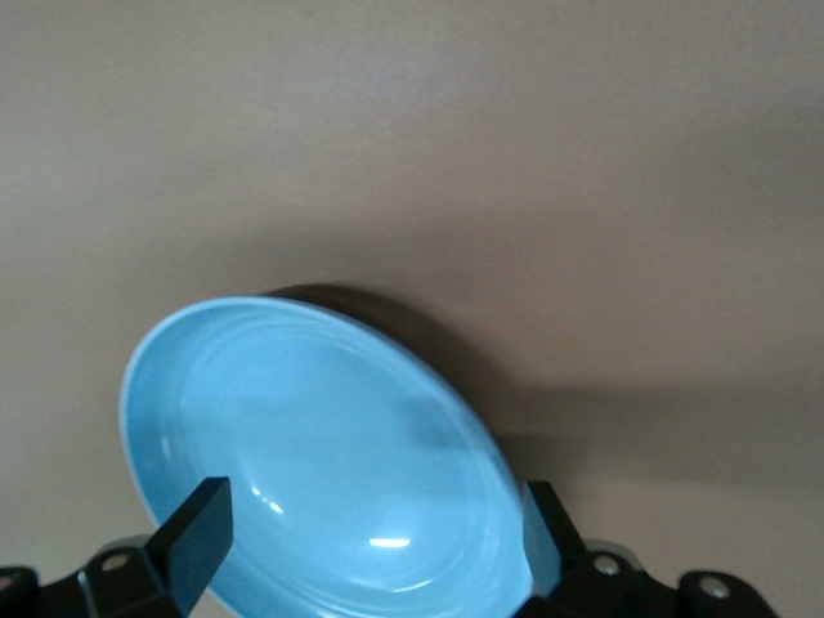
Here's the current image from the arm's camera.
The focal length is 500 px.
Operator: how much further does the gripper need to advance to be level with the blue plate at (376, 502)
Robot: About 54 millimeters, forward only.
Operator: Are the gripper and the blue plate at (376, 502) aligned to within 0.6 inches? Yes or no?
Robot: no
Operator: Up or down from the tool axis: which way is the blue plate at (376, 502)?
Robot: You'd move down.
